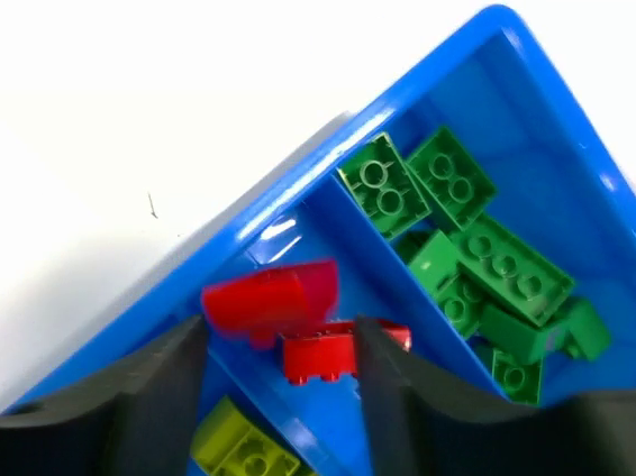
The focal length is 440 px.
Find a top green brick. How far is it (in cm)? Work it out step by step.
Location: (457, 188)
Edges: (418, 148), (476, 217)
Apparent size = sqrt((476 - 418)^2 + (217 - 148)^2) = 90 px
True size: about 4.6 cm
Depth = focal length * true size / apparent size = 440 * 4.6 / 90 = 22.5 cm
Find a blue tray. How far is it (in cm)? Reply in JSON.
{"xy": [488, 84], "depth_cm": 18.7}
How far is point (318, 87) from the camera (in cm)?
23.2
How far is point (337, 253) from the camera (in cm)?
23.4
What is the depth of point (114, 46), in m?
0.210
